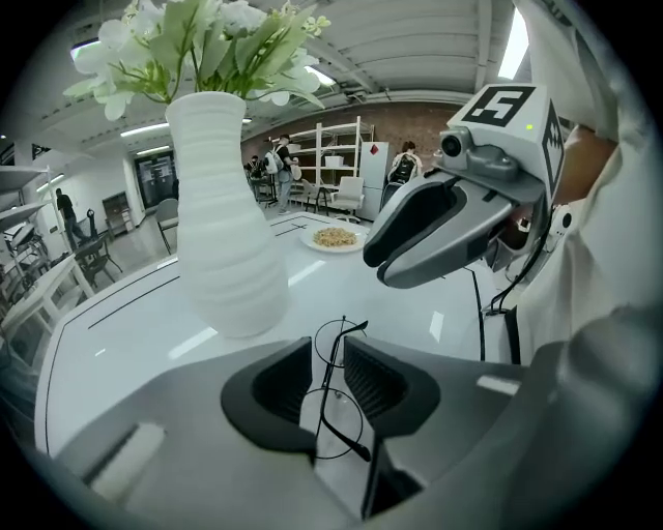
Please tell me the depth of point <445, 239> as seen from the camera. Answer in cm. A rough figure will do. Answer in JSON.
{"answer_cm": 8}
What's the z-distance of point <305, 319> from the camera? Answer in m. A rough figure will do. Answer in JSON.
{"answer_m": 0.17}
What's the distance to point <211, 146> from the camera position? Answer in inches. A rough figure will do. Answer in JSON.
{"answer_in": 3}
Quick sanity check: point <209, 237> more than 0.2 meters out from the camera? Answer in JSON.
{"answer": false}
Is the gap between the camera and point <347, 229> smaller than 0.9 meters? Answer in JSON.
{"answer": true}
